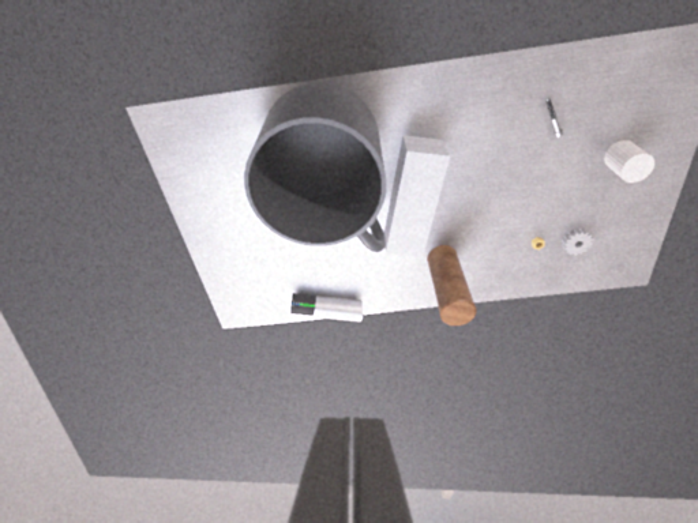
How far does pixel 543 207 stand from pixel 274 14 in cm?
25.9

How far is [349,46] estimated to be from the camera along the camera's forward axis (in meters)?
0.296

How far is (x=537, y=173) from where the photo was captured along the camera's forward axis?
35.2cm

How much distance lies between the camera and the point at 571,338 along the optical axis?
18.42 inches

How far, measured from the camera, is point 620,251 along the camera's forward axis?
398mm

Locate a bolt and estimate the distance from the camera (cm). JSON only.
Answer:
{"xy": [554, 117], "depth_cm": 32.0}

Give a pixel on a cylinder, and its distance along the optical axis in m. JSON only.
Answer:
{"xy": [450, 286], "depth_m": 0.347}

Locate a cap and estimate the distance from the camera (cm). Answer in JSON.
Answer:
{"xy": [629, 161], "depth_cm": 31.7}

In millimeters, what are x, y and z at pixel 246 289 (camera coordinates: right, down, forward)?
(-101, 27, 425)

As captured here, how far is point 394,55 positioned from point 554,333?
1.088 feet

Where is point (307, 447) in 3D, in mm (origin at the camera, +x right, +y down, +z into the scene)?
(-57, 256, 596)

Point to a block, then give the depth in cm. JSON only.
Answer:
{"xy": [415, 195], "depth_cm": 32.8}

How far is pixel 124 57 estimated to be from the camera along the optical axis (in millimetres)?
300

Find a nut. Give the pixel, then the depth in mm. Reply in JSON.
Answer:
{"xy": [539, 245], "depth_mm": 391}

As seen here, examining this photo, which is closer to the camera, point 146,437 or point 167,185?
point 167,185

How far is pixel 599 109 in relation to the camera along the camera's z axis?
12.63 inches

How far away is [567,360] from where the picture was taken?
489 mm

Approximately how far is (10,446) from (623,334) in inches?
103.29

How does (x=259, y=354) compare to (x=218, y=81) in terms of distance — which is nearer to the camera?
(x=218, y=81)

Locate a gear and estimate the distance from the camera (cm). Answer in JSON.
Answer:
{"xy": [581, 239], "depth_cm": 38.1}

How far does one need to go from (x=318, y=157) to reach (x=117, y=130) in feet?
0.503

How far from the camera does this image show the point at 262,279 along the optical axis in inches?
16.43

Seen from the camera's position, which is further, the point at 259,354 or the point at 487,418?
the point at 487,418
